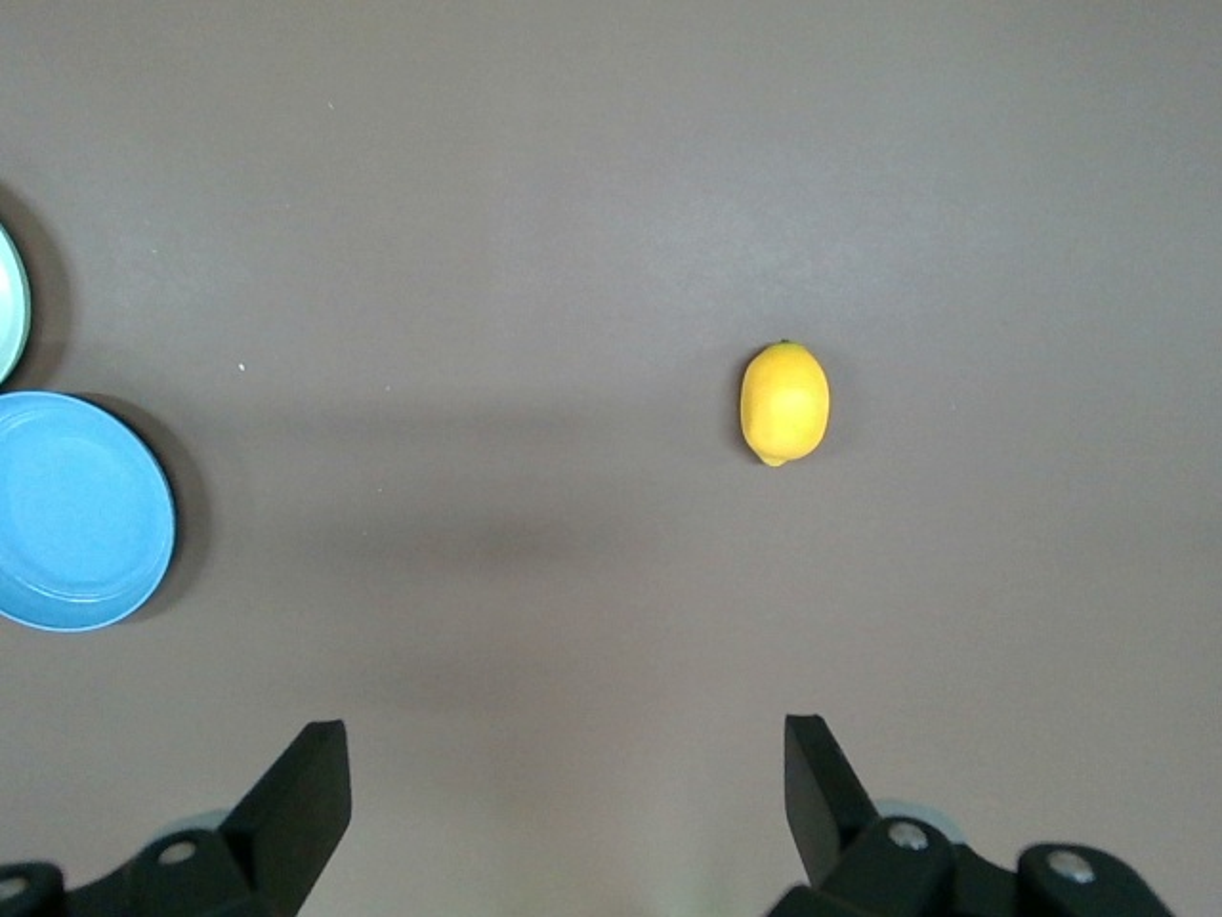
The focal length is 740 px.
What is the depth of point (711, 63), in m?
0.53
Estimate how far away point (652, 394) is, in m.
0.57
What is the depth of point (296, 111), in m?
0.54
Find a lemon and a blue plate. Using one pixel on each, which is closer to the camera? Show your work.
Lemon: at (787, 396), depth: about 51.2 cm
Blue plate: at (86, 505), depth: about 59.0 cm
Compare the depths: 51.2 < 59.0
Answer: lemon
